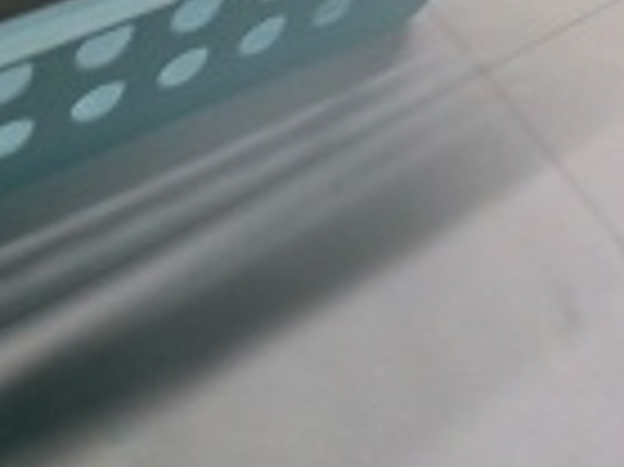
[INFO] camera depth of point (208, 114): 17.5 centimeters
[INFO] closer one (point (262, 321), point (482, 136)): Point (262, 321)
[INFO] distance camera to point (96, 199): 16.3 centimeters
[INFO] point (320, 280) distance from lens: 16.6 centimeters
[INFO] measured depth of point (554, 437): 16.3 centimeters
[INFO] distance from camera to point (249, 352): 15.8 centimeters
